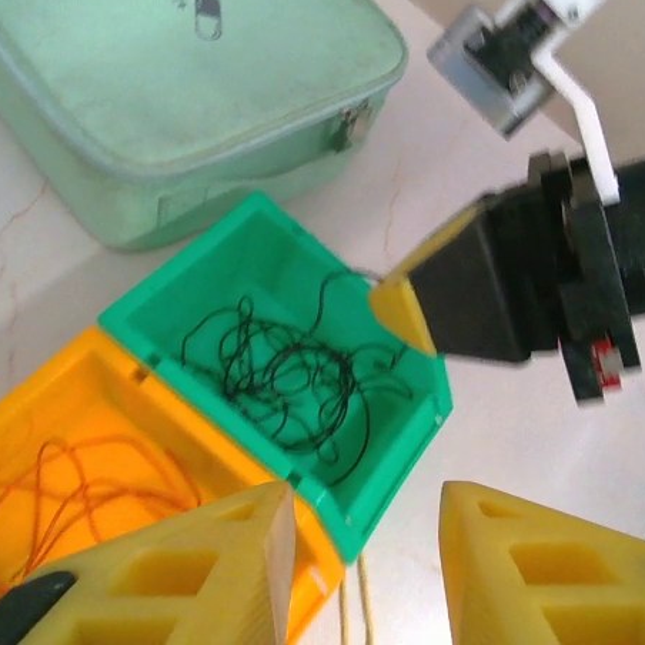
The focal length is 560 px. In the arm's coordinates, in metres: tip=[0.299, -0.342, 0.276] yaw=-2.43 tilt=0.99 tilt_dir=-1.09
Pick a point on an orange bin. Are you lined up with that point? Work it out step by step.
Orange bin: pixel (43, 374)
Going straight down, the gripper lands at: (218, 578)
Gap right in the picture ~ -0.094 m
Gap up in the picture ~ 0.080 m
Picture right, in the arm's axes = (cos(yaw), sin(yaw)) = (cos(-2.43), sin(-2.43)) = (-0.757, -0.653)
Picture up, in the arm's axes = (-sin(yaw), cos(yaw)) = (0.653, -0.757)
Move = gap right * picture right + gap up * picture up = -0.094 * (-0.757, -0.653) + 0.080 * (0.653, -0.757) = (0.123, 0.001) m
Target = tip + move = (0.299, -0.342) + (0.123, 0.001) = (0.422, -0.341) m
Distance to move = sqrt(0.123**2 + 0.001**2) = 0.123 m
Lined up (within 0.02 m)? 0.123 >= 0.02, so no
